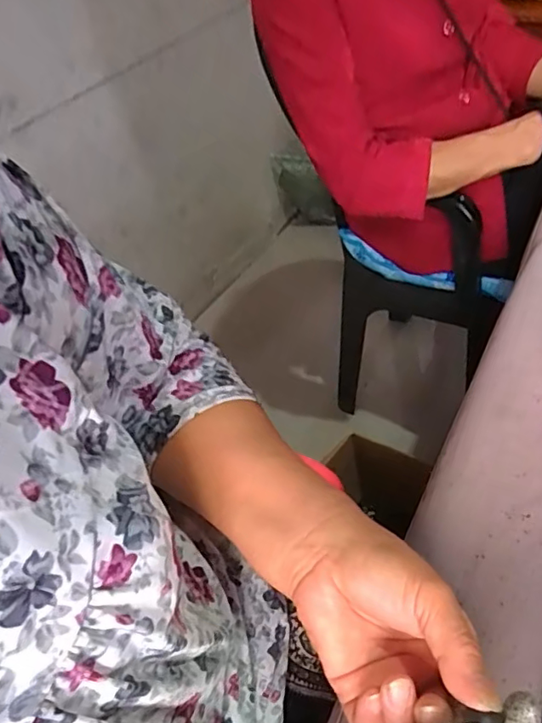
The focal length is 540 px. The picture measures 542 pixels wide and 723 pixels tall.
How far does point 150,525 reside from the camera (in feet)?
0.80

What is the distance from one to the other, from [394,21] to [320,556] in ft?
2.42

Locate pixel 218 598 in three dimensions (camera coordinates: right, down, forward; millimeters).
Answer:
(-34, 155, 329)

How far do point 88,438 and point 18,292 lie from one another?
0.201ft

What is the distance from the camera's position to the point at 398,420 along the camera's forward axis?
3.791ft

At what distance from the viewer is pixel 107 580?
8.60 inches

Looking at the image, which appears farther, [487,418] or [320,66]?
[320,66]

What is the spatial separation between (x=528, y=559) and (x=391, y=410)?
2.949ft

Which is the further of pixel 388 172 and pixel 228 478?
pixel 388 172

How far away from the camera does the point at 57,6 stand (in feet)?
4.16

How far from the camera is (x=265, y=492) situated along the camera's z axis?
11.46 inches

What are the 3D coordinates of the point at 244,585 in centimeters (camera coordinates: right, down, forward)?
(-2.1, 17.3, 38.8)

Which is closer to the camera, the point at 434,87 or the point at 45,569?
the point at 45,569

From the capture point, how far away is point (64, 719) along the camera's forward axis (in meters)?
0.19

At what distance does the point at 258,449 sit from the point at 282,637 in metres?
0.16

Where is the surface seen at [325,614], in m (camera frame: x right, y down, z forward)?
(0.025, 0.125, 0.240)

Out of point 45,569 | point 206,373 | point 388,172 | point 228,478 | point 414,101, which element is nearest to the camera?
point 45,569

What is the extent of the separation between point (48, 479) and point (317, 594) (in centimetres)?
12.5

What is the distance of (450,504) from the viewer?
341 mm

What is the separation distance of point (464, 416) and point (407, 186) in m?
0.41

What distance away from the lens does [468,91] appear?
844 millimetres

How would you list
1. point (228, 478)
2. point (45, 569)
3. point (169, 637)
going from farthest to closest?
point (228, 478) → point (169, 637) → point (45, 569)

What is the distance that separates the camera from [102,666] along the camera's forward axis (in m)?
0.21
